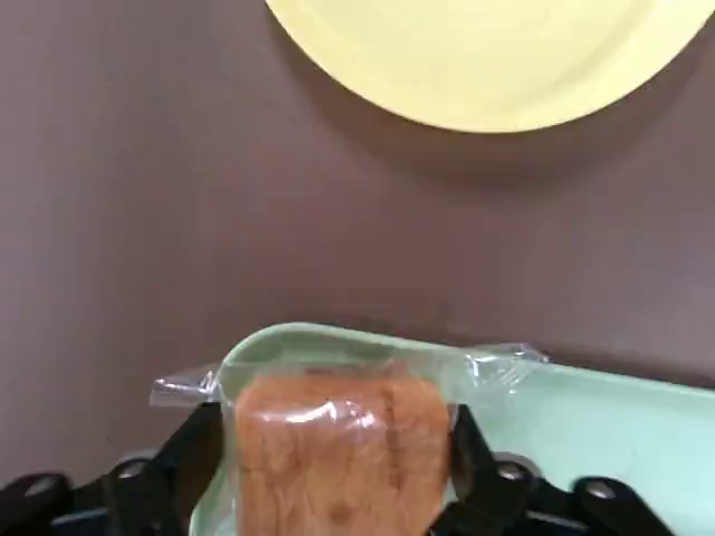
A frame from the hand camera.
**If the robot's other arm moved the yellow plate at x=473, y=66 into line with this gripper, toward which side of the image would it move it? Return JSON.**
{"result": "left"}

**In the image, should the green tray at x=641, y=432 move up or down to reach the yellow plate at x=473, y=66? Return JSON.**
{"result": "up"}

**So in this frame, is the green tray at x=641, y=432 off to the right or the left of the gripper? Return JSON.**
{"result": "right"}

